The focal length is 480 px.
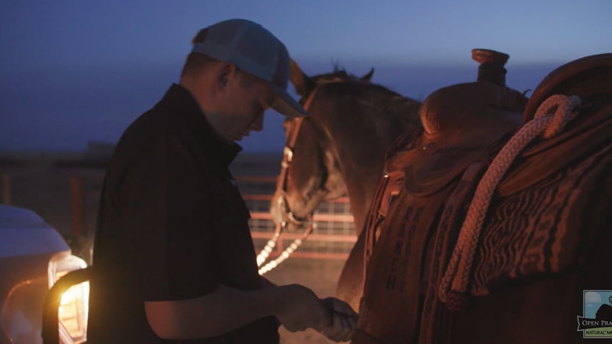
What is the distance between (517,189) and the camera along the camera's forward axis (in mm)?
1149

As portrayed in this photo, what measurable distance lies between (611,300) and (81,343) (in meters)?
1.22

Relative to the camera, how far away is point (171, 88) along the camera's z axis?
1119 millimetres

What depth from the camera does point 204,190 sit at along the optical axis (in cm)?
100

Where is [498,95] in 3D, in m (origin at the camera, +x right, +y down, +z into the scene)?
(0.81, -0.32, 2.04)

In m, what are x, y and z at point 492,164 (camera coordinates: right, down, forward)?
(0.47, -0.02, 1.22)

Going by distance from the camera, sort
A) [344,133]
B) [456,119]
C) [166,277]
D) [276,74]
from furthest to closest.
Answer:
[344,133] > [456,119] > [276,74] > [166,277]

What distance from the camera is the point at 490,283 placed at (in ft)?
3.49

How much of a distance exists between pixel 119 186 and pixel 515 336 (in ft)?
3.00

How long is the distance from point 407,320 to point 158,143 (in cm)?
89

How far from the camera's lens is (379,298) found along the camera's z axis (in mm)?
1554

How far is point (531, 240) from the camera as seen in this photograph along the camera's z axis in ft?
3.27

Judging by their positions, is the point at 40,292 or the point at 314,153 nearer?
the point at 40,292

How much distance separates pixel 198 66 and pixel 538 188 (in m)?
0.82

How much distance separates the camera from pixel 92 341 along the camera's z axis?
1122 millimetres

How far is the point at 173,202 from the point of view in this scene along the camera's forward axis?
95 centimetres

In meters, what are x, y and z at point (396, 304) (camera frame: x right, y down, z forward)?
(0.27, 0.40, 1.47)

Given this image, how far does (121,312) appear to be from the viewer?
3.46 feet

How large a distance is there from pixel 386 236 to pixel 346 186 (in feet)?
4.45

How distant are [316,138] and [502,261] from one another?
2.12 meters

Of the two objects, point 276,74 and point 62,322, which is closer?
point 276,74

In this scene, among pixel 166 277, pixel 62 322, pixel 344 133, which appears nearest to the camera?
pixel 166 277
